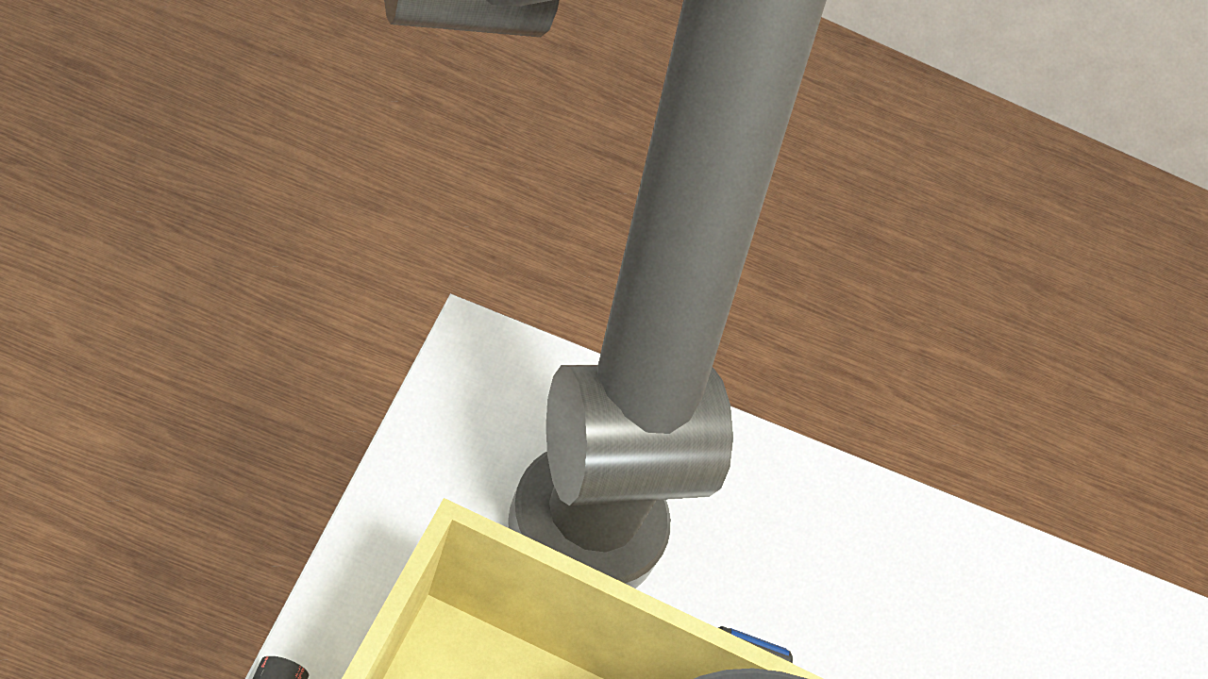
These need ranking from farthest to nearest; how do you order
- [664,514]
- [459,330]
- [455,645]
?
[459,330], [664,514], [455,645]

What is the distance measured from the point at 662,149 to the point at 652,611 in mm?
295

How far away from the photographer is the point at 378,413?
6.217 ft

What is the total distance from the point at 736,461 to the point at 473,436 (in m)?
0.229

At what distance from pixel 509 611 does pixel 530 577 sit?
5.9 cm

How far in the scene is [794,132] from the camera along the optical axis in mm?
2698

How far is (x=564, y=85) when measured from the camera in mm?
2575

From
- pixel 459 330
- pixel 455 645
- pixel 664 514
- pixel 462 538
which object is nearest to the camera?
pixel 462 538

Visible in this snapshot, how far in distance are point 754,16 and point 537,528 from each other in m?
0.420

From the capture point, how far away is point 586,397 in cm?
68.9

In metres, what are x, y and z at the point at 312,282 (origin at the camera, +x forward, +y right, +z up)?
(2.030, -0.549, 0.108)

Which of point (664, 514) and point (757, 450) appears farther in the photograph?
point (757, 450)

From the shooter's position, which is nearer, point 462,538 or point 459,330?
point 462,538

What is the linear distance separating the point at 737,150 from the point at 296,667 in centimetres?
43.3

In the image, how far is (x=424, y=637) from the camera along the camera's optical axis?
2.502ft

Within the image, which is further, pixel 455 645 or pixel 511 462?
pixel 511 462

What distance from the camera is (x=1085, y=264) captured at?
2682 mm

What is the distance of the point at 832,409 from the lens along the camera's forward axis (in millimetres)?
2175

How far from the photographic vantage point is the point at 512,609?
752 mm

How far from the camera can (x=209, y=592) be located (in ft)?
5.345

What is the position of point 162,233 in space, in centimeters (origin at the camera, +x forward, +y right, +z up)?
(200.8, -82.3, 19.8)

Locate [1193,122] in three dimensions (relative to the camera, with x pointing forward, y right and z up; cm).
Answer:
(291.2, 159.4, 58.8)

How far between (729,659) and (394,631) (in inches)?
8.45
